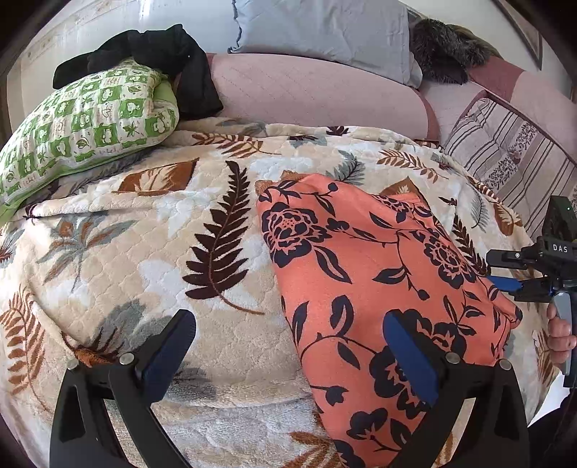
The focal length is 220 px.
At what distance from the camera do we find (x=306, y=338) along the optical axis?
13.4 cm

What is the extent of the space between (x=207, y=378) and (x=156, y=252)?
0.140 meters

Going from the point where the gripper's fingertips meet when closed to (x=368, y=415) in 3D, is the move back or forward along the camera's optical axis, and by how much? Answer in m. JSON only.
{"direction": "back", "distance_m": 0.036}

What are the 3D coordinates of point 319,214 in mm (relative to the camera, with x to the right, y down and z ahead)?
(30, -31, 206)

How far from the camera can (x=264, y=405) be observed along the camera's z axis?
0.130 m

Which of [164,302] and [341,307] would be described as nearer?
[341,307]

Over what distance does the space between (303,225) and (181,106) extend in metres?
0.390

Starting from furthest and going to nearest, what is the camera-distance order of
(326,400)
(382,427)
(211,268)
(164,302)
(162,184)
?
(162,184) > (211,268) > (164,302) > (326,400) > (382,427)

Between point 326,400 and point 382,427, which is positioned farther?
point 326,400

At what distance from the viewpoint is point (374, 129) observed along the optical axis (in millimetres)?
479

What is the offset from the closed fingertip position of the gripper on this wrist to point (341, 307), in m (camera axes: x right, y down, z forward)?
(0.036, 0.005, 0.008)

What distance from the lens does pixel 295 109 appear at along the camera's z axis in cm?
42.5

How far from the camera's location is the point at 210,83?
1.139 feet

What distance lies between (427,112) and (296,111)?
454 mm

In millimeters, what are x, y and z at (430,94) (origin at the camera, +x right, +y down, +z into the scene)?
(557, -597, 568)

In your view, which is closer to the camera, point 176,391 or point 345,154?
point 176,391

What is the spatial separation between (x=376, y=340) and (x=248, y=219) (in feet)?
0.616

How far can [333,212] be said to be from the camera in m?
0.218

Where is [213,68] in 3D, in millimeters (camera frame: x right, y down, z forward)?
(-165, -397, 350)

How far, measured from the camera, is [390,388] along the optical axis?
103mm

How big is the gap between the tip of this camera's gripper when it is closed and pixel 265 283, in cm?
7.4

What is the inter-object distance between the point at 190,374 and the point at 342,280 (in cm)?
13.4

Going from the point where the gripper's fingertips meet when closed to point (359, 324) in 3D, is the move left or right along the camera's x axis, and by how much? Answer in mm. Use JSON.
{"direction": "right", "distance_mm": 46}

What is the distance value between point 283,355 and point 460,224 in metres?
0.385

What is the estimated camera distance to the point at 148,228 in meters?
0.224

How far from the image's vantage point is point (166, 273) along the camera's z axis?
19.1 cm

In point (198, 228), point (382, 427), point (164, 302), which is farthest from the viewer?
point (198, 228)
